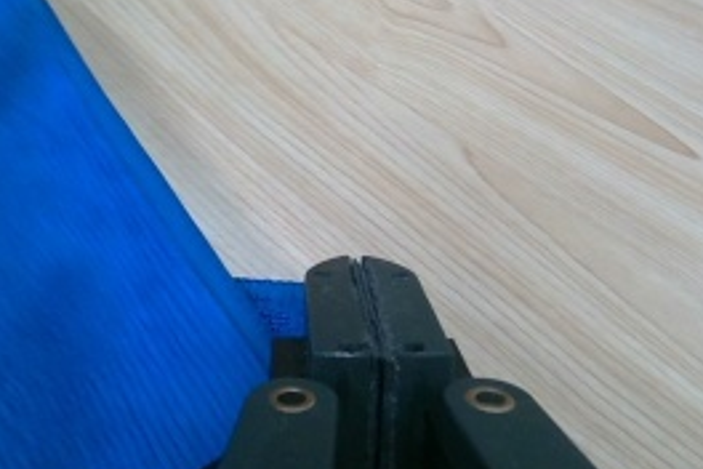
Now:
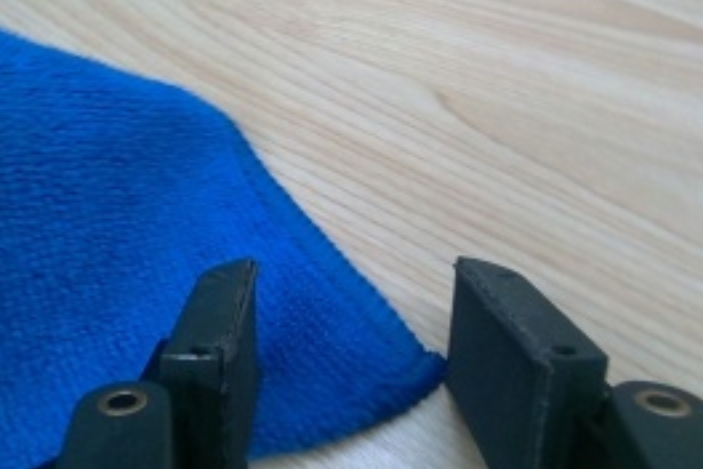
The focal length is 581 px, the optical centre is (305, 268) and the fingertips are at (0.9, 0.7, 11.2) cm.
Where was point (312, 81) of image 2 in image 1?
[367, 116]
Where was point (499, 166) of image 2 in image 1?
[501, 218]
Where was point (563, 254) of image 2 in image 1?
[536, 298]
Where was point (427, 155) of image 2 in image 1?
[447, 198]
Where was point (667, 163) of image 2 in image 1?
[628, 243]
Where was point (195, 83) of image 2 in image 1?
[269, 96]
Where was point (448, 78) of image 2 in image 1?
[475, 137]
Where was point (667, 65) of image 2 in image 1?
[646, 163]
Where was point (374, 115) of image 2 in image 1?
[411, 156]
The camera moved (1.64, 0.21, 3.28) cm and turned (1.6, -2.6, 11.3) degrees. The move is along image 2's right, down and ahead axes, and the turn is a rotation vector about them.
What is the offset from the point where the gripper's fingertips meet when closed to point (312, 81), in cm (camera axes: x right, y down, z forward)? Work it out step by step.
In image 1: (367, 116)
Lens distortion: small
With the camera's turn undone = (367, 116) rotated by (-1.6, 2.6, -11.3) degrees = (364, 121)
Shift in x = 364 - 312 = 52 px
Pixels from centre = 364 - 305 = 59 px
Depth = (focal length · move right - pixels from centre · move ahead) / shift = (581 · 1.64 - 59 · 3.28) / 52 = (952.84 - 193.52) / 52 = 759.32 / 52 = 14.6 cm
Right of the camera = (x - centre x) · depth / focal length = (312 - 305) · 14.6 / 581 = 0.2 cm
Down from the camera = (y - centre y) · depth / focal length = (81 - 268) · 14.6 / 581 = -4.7 cm
Offset = (right, down, depth) - fingertips = (0.2, -4.7, 14.6) - (0.9, 0.7, 11.2) = (-0.7, -5.4, 3.4) cm
Between the fingers? no
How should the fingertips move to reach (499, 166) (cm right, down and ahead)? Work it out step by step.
In image 1: (501, 218)
Lens distortion: small
With the camera's turn undone = (501, 218) rotated by (-1.6, 2.6, -11.3) degrees = (518, 193)
Shift in y = 193 - 166 = 27 px
Pixels from centre = 193 - 268 = -75 px
Depth = (focal length · move down - pixels from centre · move ahead) / shift = (581 · 0.21 - (-75) · 3.28) / 27 = (122.01 - (-246)) / 27 = 368.01 / 27 = 13.6 cm
Right of the camera = (x - centre x) · depth / focal length = (499 - 305) · 13.6 / 581 = 4.5 cm
Down from the camera = (y - centre y) · depth / focal length = (166 - 268) · 13.6 / 581 = -2.4 cm
Offset = (right, down, depth) - fingertips = (4.5, -2.4, 13.6) - (0.9, 0.7, 11.2) = (3.6, -3.1, 2.4) cm
Between the fingers? no
